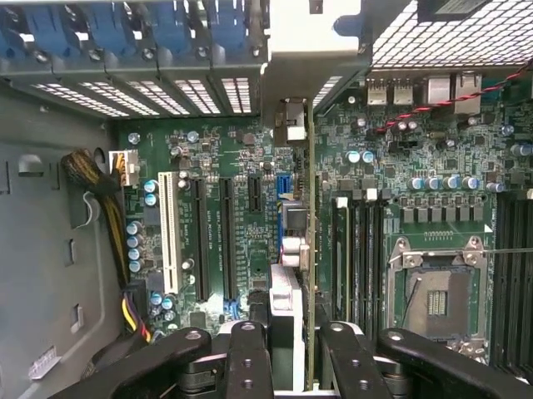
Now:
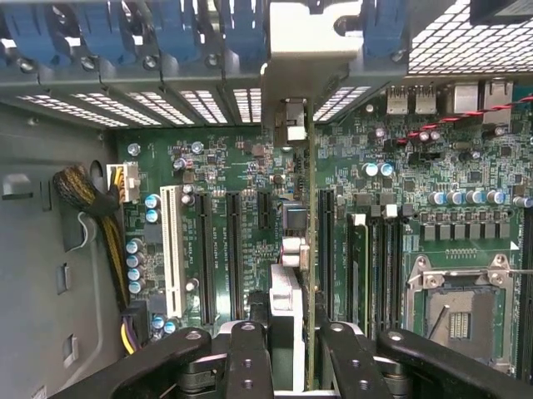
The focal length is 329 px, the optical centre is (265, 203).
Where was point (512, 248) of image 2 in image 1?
[486, 230]
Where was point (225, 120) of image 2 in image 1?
[218, 111]
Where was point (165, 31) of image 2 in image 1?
[160, 27]
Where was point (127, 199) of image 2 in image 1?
[127, 183]
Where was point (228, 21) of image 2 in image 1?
[214, 18]
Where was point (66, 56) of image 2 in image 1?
[76, 49]
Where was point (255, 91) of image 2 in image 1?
[241, 81]
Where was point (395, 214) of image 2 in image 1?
[375, 198]
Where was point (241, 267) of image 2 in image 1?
[233, 248]
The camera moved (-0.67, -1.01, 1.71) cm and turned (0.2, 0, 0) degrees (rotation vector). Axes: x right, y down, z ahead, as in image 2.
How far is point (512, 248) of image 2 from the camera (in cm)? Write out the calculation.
Match in image 1: (486, 230)
Lens distortion: small
Corrected for the turn = (486, 230) rotated by (-0.2, 0, 0) degrees = (486, 231)
Shift in x = 486 - 512 = -26 px
Pixels from centre = 486 - 265 = 221 px
Depth = (focal length · move right - pixels from centre · move ahead) / shift = (329 · (-0.67) - 221 · 1.71) / (-26) = (-220.43 - 377.91) / (-26) = -598.34 / (-26) = 23.0 cm
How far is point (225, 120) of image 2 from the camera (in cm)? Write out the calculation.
Match in image 1: (218, 111)
Lens distortion: small
Corrected for the turn = (218, 111) rotated by (-0.2, 0, 0) degrees = (218, 112)
Shift in y = 112 - 120 = -8 px, too small to triangulate
Depth ≈ 19.5 cm
